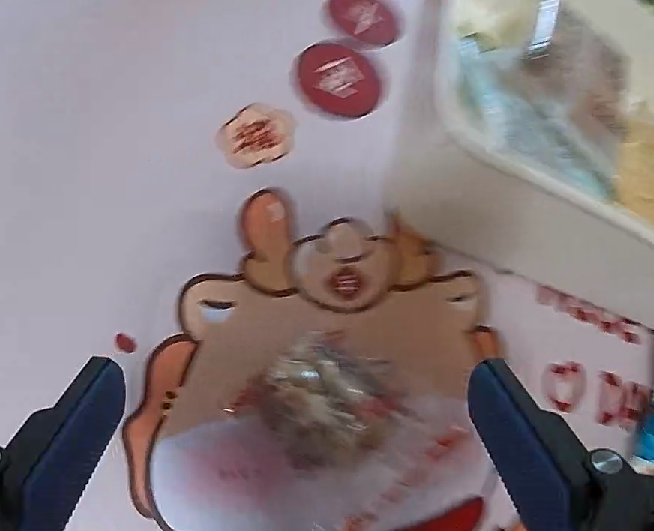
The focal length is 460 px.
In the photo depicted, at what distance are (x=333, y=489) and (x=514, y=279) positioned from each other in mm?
144

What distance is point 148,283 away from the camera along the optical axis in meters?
0.190

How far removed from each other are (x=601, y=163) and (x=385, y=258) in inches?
5.74

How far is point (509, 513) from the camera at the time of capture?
0.195 m

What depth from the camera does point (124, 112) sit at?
214 mm

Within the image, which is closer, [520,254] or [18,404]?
[18,404]

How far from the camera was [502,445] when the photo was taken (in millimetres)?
94

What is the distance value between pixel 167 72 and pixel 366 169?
0.123 metres

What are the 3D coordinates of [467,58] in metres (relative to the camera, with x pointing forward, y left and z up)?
(0.219, -0.076, 0.108)

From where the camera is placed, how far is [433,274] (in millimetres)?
227

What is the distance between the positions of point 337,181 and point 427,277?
6.6cm

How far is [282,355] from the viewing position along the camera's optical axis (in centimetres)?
19.5

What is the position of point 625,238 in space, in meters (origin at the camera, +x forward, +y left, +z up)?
(0.170, -0.130, 0.010)

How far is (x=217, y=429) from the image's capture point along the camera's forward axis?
177mm

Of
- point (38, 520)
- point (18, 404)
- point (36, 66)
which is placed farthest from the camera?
point (36, 66)

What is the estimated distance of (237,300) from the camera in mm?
198

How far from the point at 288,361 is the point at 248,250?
2.08 inches

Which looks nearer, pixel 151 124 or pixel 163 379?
pixel 163 379

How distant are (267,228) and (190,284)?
0.045 m

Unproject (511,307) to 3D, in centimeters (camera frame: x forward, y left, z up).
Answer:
(23.3, -9.9, -2.3)

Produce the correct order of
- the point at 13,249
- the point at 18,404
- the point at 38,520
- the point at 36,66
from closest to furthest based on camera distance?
the point at 38,520, the point at 18,404, the point at 13,249, the point at 36,66

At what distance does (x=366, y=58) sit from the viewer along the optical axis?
0.269 meters
